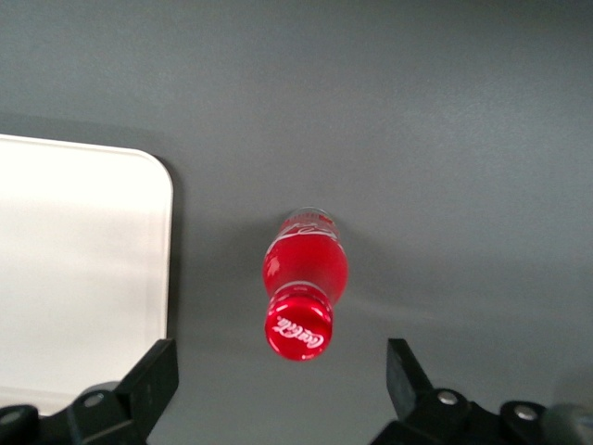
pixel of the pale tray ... (79,269)
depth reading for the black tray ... not in frame
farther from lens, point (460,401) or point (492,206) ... point (492,206)
